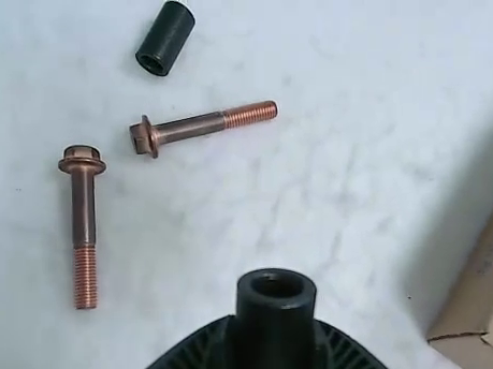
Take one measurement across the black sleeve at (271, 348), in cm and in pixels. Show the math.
True span ≈ 2.4 cm
Edges: (224, 341), (317, 355)
Span in the image = sqrt((317 - 224)^2 + (355 - 341)^2) = 94 px
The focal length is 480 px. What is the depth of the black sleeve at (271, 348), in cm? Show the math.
Distance = focal length * true span / span in the image = 480 * 2.4 / 94 = 12.3 cm
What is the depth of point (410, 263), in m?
0.248
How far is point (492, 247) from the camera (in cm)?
23.4
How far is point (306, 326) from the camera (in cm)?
11.9
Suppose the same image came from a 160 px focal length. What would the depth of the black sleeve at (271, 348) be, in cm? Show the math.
Distance = focal length * true span / span in the image = 160 * 2.4 / 94 = 4.1 cm
